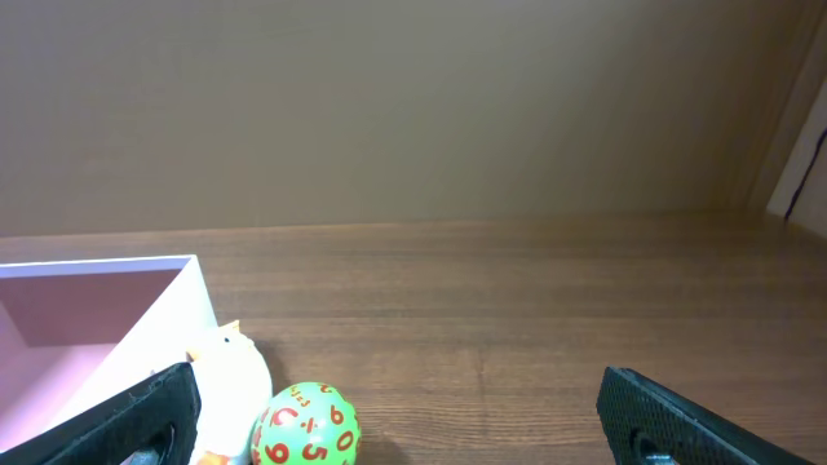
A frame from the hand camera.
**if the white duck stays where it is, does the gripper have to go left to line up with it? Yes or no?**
yes

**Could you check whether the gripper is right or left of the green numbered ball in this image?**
right

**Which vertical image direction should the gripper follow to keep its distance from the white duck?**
up

